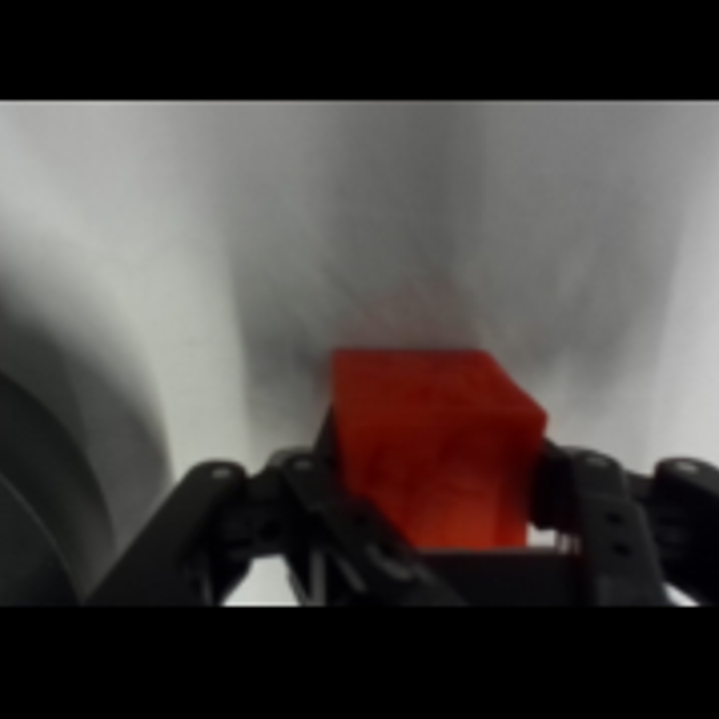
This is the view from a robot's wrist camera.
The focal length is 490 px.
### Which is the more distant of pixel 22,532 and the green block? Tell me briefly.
I don't see a green block.

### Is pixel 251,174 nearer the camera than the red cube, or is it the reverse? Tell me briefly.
It looks like the red cube is nearer.

